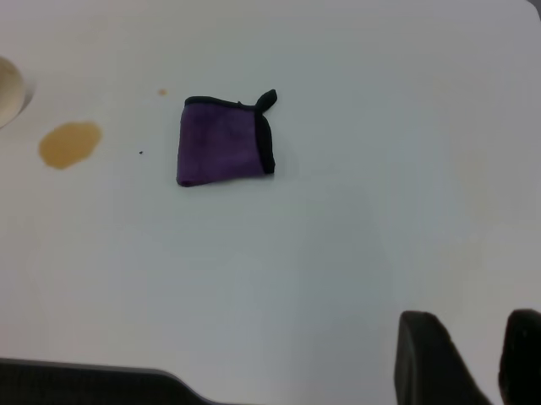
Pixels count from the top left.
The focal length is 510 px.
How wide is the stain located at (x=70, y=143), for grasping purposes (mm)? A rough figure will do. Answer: Approx. 72 millimetres.
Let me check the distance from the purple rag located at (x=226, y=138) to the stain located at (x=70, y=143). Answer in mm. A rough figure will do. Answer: Approx. 179 millimetres.
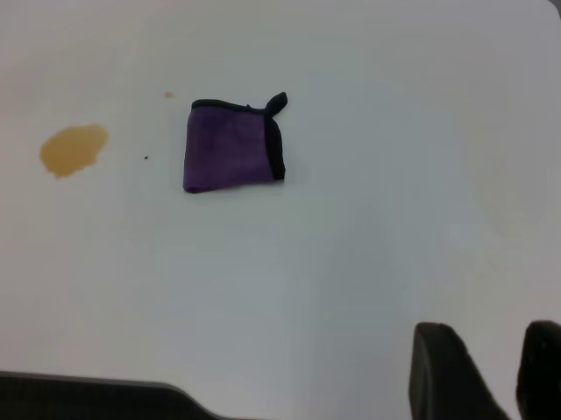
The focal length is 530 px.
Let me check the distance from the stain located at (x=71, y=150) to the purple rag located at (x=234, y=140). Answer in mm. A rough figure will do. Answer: Approx. 180 millimetres.
